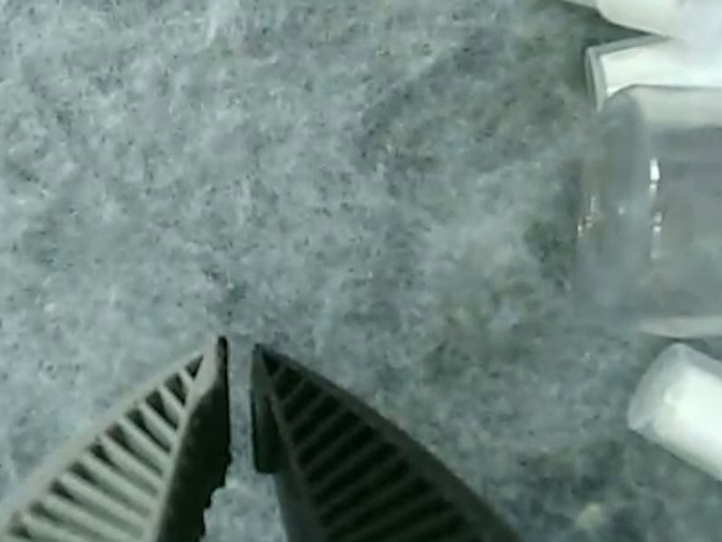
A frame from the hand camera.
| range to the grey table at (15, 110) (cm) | 15.7 |
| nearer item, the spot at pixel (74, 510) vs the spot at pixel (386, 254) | spot at pixel (74, 510) |
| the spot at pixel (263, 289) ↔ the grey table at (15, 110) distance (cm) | 6.1 |
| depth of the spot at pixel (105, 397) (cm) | 14.5 |
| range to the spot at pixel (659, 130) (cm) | 14.5 |
